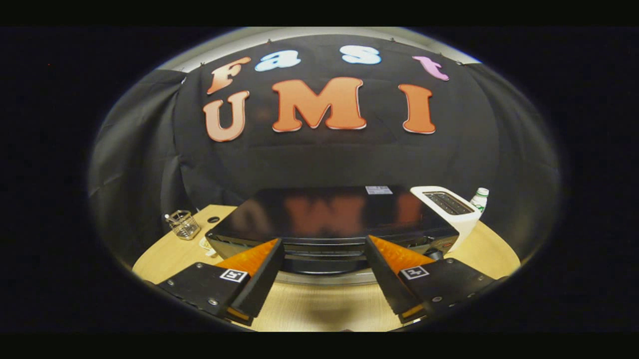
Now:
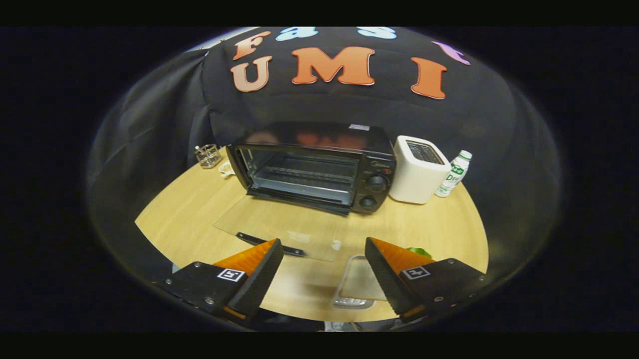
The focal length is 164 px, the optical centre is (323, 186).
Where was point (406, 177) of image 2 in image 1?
hidden
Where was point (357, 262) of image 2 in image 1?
hidden
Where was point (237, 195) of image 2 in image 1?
hidden
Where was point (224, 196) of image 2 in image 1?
hidden
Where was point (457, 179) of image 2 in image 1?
[475, 217]
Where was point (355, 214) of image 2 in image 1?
hidden
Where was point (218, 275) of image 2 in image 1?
on the gripper
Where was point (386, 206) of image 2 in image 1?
hidden
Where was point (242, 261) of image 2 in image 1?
on the gripper
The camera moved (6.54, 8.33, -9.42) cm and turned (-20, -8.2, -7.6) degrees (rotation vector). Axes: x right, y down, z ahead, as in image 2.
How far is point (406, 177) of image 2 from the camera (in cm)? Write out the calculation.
Same point in image 1: hidden, so can't triangulate
Depth ≈ 34.8 cm
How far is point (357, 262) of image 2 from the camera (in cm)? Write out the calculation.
Same point in image 1: hidden, so can't triangulate
Depth ≈ 27.8 cm
